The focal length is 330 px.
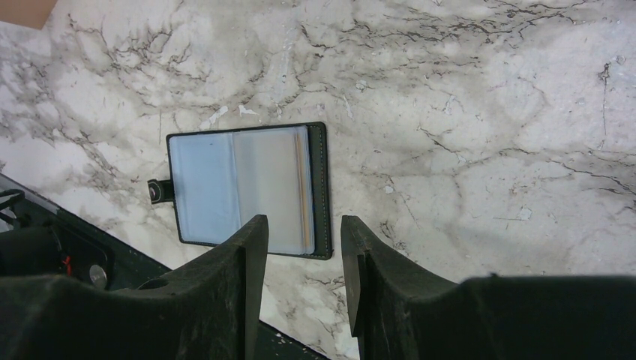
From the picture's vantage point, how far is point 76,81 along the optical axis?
34.7 cm

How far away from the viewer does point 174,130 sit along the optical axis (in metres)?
0.299

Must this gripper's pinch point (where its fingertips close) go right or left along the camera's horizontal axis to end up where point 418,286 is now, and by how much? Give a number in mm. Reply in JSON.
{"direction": "right", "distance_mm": 28}

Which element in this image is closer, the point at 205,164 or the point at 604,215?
the point at 604,215

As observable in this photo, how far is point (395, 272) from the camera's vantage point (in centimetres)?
8.1

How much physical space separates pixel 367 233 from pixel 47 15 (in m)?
0.438

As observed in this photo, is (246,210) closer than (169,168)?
Yes

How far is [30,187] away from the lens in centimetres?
41.8

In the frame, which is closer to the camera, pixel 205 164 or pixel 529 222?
pixel 529 222

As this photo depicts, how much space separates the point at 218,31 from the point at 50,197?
0.324 meters

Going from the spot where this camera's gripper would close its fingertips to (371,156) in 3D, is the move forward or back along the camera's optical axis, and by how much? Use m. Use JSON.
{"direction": "forward", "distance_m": 0.077}

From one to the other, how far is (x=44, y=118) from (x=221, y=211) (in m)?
0.281

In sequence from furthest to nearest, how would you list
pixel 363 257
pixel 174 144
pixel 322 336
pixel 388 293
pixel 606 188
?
pixel 174 144, pixel 322 336, pixel 606 188, pixel 363 257, pixel 388 293

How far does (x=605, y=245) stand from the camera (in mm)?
179

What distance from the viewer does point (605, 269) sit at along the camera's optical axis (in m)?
0.181

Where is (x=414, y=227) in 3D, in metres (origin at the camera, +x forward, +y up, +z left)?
(0.221, -0.031, -0.064)

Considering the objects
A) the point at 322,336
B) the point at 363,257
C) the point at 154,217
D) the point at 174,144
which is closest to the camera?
the point at 363,257

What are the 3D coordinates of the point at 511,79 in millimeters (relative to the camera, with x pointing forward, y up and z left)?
(186, 59, -110)

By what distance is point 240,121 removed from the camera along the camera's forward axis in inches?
10.53

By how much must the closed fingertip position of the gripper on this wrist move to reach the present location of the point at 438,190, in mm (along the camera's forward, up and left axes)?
(62, 13, -84)

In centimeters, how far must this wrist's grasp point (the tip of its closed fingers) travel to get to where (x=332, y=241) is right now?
10.4

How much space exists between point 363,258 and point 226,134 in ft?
0.658

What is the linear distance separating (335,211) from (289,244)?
0.047m

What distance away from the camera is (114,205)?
352 millimetres

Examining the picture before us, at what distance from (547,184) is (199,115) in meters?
0.264

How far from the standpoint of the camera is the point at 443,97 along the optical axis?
202 mm

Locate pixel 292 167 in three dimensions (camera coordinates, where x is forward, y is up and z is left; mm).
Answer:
(246, 11, 21)
